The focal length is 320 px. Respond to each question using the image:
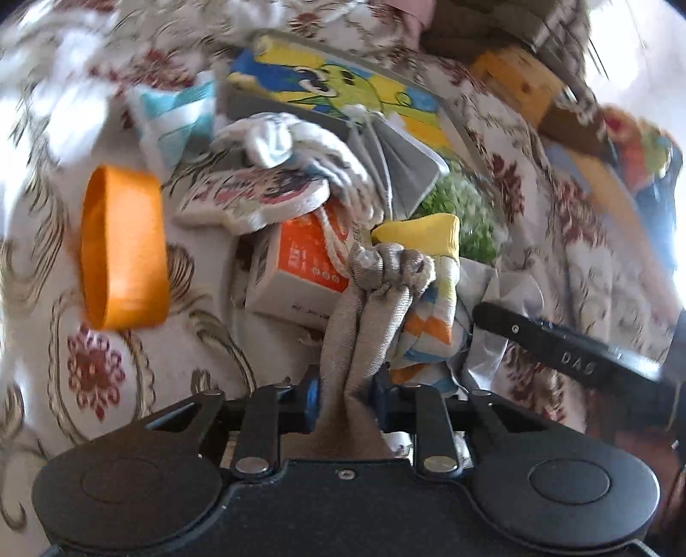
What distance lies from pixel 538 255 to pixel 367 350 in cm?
34.7

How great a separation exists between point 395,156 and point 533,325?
0.16 metres

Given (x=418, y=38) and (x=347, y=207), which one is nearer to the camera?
(x=347, y=207)

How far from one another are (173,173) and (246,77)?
0.485ft

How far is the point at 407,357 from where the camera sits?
0.607ft

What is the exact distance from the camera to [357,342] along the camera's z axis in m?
0.14

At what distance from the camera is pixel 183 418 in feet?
0.26

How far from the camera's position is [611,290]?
1.161 ft

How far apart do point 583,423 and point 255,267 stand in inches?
16.50

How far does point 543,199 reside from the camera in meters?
0.43

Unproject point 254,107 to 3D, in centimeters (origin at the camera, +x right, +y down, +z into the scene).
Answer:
(-9.2, -18.7, 27.0)

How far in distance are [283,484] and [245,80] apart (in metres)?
0.33

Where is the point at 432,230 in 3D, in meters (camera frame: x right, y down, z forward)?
(0.056, -0.042, 0.201)

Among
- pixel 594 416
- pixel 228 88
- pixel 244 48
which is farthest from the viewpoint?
pixel 244 48

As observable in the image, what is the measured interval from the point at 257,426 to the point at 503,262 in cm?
36.0

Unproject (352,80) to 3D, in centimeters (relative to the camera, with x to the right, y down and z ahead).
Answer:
(1.0, -34.8, 43.6)

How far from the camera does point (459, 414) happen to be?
0.09 m

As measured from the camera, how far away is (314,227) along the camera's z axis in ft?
0.64

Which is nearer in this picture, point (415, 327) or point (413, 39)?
point (415, 327)

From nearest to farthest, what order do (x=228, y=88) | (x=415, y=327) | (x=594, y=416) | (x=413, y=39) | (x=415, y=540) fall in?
(x=415, y=540) < (x=415, y=327) < (x=228, y=88) < (x=594, y=416) < (x=413, y=39)

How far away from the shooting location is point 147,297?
137 mm

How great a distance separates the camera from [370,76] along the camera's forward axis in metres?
0.46

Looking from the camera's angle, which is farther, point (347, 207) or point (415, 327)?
point (347, 207)
